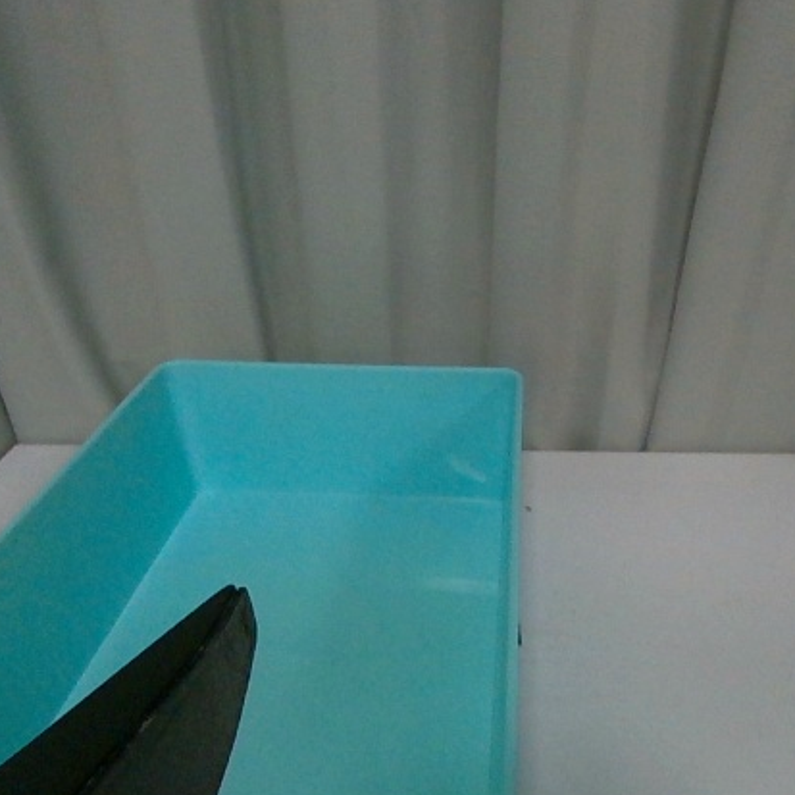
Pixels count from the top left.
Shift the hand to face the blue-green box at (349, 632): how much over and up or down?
left 8.4 cm / down 24.9 cm
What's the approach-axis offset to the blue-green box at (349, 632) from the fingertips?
about 24.4 cm
